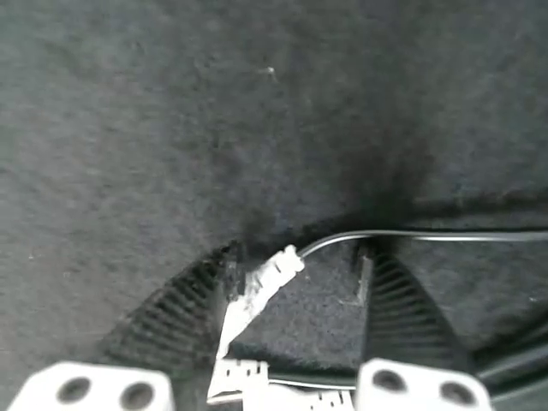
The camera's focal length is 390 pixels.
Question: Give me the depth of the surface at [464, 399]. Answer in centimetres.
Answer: 7.2 centimetres.

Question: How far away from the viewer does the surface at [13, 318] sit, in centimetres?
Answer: 15.9 centimetres.

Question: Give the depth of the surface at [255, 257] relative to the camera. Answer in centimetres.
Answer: 12.4 centimetres.

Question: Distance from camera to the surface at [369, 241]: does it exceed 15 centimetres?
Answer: No.

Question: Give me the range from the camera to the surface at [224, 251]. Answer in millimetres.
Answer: 122 millimetres.

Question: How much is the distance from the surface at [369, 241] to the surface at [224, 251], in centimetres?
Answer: 4.4 centimetres.

